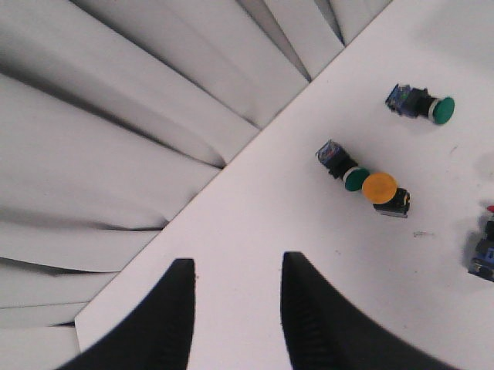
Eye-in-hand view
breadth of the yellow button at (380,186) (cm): 3.7
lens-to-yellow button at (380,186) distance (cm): 43.9
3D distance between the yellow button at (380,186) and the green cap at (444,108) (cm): 13.7
